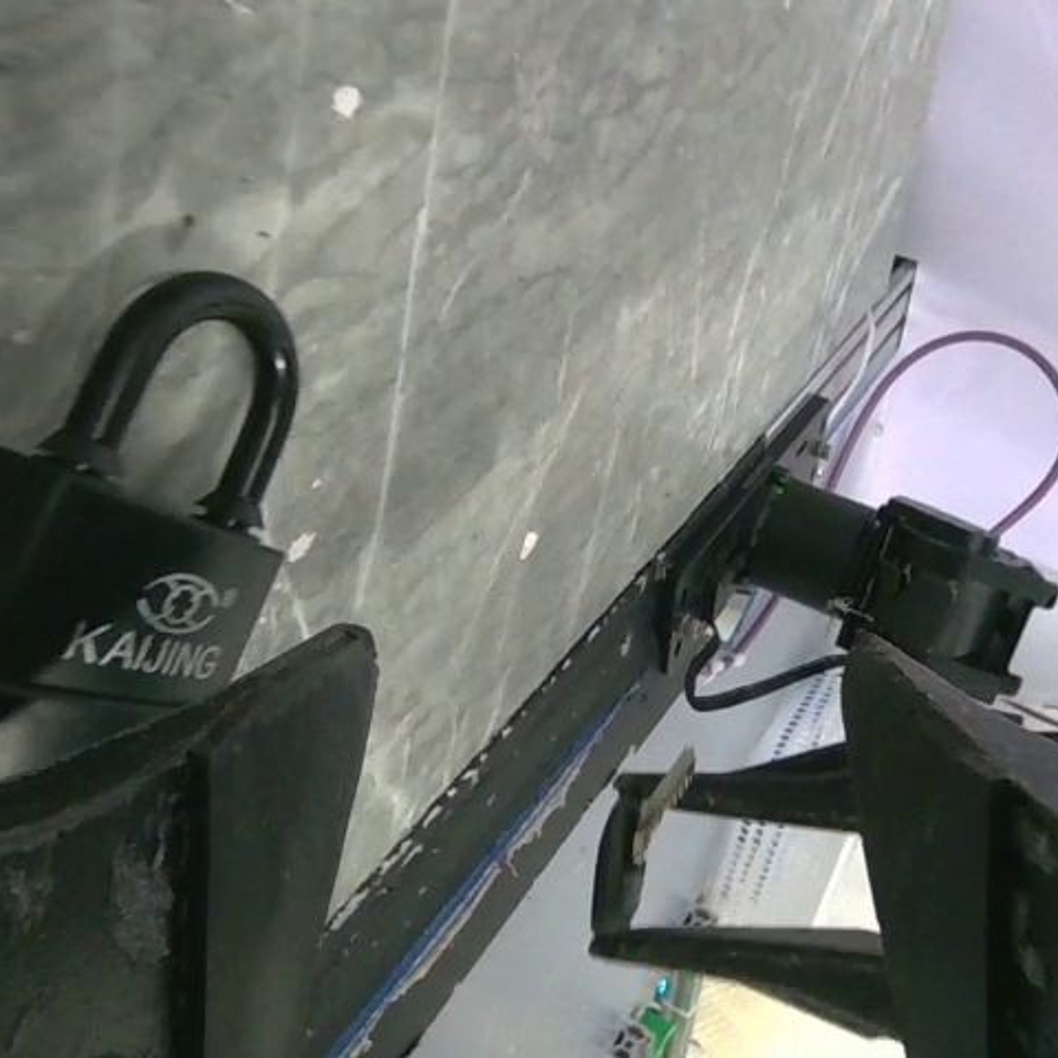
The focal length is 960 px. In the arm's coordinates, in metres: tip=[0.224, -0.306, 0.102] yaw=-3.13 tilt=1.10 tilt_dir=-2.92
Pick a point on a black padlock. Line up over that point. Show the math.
Black padlock: at (93, 594)
Spot straight below the gripper: (247, 503)
Gap right in the image ≈ -0.037 m
Gap up in the image ≈ 0.010 m (measured in the arm's xy plane; from this camera angle, the point appears below the landing spot)
Image right, in the arm's axes = (cos(yaw), sin(yaw)) = (cos(-3.13), sin(-3.13)) = (-1.000, -0.012)
Image up, in the arm's axes = (-sin(yaw), cos(yaw)) = (0.012, -1.000)
Move = gap right · image right + gap up · image up = -0.037 · (-1.000, -0.012) + 0.010 · (0.012, -1.000) = (0.037, -0.010) m
Target = tip + move = (0.224, -0.306) + (0.037, -0.010) = (0.261, -0.316) m
Length of the move = √(0.037² + (-0.010)²) = 0.038 m
Lined up to begin with (within 0.02 m)? 0.038 ≥ 0.02, so no
